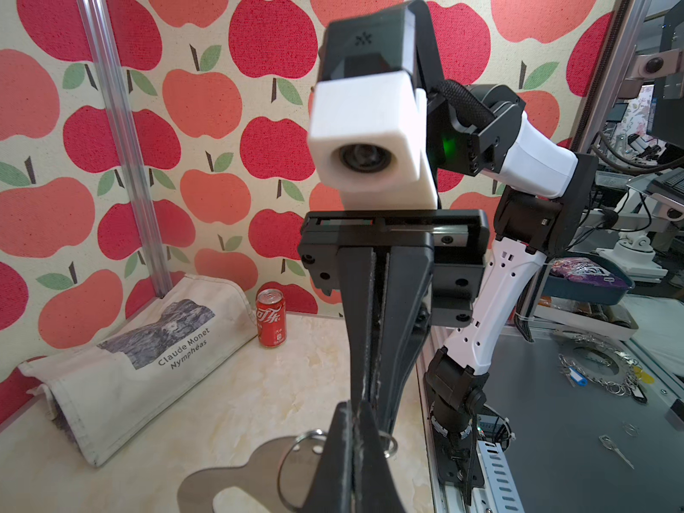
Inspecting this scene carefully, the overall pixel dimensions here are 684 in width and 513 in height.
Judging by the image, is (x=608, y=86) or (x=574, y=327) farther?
(x=574, y=327)

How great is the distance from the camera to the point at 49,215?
1.916 feet

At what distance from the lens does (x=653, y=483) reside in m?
0.448

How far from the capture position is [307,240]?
0.509 feet

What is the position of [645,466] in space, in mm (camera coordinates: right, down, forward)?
(509, 327, 469)

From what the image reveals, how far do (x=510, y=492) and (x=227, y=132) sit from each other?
2.751ft

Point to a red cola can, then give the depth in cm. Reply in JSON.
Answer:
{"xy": [271, 317], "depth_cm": 63.4}

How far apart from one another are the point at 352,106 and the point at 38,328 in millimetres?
791

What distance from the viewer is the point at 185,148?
2.333ft

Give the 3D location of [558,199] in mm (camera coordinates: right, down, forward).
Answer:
(288, -71, 371)

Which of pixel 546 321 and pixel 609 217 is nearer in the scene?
pixel 609 217

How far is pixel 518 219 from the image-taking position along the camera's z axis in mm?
409

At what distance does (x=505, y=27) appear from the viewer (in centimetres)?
52.6

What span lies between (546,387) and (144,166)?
1.058 metres

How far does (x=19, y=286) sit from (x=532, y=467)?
3.090ft

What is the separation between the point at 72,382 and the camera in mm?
461

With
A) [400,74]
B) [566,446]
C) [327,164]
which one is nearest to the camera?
[400,74]

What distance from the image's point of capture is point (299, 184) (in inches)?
27.70
